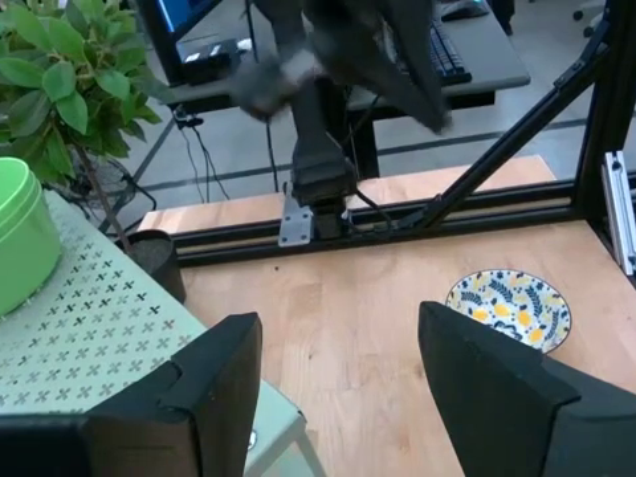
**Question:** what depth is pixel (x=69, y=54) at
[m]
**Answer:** 0.365 metres.

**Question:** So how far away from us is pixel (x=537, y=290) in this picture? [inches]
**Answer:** 19.6 inches.

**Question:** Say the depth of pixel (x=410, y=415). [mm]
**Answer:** 461 millimetres.

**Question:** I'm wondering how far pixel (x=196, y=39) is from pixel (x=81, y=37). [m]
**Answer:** 0.733 metres.

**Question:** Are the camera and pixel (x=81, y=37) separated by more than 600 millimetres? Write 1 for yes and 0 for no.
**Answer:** 0

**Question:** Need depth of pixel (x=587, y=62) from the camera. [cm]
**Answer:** 51.8 centimetres.

